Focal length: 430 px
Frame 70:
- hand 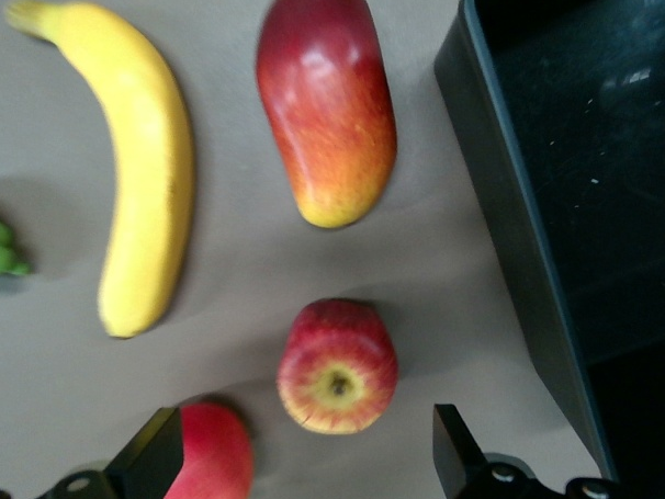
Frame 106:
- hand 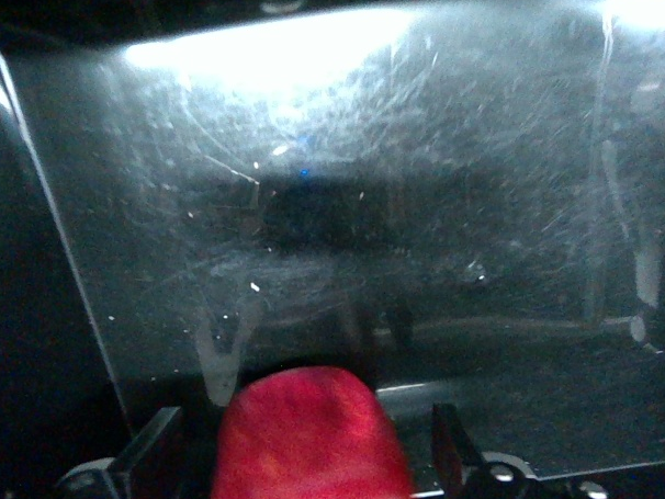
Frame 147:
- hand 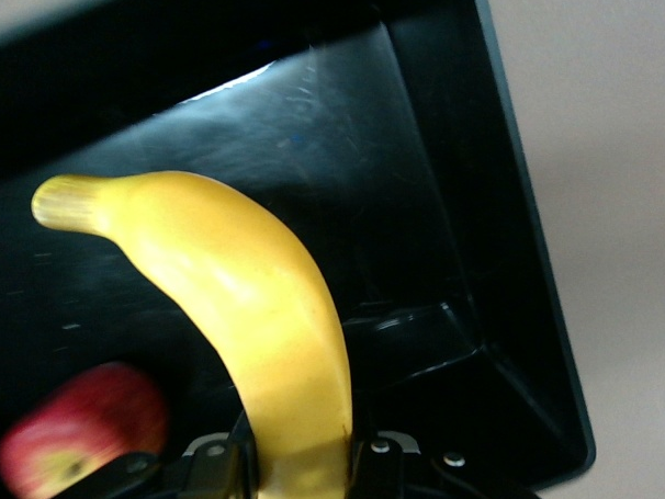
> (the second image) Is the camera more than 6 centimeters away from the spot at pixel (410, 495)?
yep
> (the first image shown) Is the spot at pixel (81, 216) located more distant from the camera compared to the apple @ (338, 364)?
yep
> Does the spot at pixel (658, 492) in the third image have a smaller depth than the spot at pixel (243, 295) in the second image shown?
nope
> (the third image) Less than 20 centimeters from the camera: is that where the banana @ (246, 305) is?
yep
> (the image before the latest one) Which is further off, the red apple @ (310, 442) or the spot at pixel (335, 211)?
the spot at pixel (335, 211)
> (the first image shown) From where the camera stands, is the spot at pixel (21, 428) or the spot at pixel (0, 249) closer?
the spot at pixel (0, 249)
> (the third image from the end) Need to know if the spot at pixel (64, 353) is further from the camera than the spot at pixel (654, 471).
yep
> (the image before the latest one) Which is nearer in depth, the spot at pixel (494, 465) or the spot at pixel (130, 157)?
the spot at pixel (494, 465)
